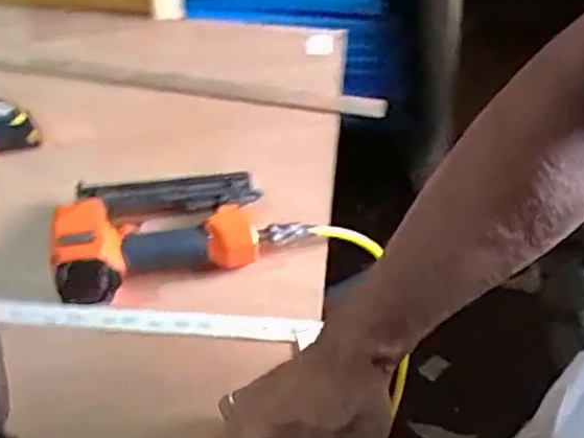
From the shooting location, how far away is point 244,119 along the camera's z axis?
0.839m

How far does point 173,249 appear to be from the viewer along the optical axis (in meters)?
0.615

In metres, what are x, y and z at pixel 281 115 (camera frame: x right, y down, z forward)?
(-0.014, -0.135, 0.851)

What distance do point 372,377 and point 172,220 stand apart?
0.378 m

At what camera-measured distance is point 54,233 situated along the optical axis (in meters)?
0.585

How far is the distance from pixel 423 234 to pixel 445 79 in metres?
1.253

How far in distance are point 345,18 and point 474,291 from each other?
112.6cm

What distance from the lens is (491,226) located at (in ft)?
1.228

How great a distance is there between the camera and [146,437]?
452 mm

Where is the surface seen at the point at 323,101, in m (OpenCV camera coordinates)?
(0.042, -0.157, 0.877)

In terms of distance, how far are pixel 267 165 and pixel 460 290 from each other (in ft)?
1.566

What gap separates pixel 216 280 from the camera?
2.072ft

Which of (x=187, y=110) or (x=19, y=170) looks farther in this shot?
(x=187, y=110)

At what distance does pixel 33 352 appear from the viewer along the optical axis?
48.0 cm

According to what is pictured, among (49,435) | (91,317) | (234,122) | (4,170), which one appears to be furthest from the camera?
(234,122)

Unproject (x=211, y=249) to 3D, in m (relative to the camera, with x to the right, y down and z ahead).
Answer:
(-0.078, 0.030, 0.624)

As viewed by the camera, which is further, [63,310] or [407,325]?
[63,310]

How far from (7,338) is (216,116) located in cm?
43.8

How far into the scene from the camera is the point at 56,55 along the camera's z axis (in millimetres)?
945

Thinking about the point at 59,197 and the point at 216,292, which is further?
the point at 59,197

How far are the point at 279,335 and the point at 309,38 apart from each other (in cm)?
62.9

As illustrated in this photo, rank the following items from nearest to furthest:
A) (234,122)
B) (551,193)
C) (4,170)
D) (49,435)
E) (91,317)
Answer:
(551,193), (49,435), (91,317), (4,170), (234,122)

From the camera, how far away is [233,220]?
642 millimetres
